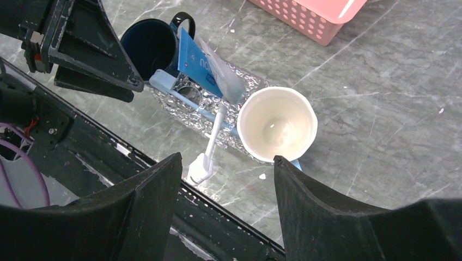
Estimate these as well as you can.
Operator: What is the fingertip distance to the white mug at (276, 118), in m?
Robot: 0.169
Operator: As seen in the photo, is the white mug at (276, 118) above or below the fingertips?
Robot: Above
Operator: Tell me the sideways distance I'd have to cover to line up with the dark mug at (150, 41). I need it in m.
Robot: 0.128 to the left
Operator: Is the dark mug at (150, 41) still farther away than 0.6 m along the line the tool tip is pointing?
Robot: No
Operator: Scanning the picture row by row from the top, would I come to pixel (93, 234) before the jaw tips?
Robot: No
